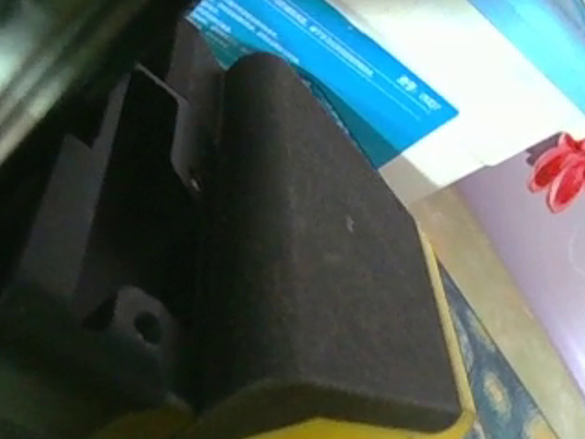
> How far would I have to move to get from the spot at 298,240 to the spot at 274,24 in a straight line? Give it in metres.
I get 0.266 metres.
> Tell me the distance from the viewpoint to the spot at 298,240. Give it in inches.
The spot at 298,240 sits about 2.9 inches away.
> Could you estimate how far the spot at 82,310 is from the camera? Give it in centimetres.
It's about 6.4 centimetres away.
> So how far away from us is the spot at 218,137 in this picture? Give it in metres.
Somewhere near 0.092 metres.
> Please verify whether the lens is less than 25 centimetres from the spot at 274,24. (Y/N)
N
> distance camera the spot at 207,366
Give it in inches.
Approximately 2.6 inches.
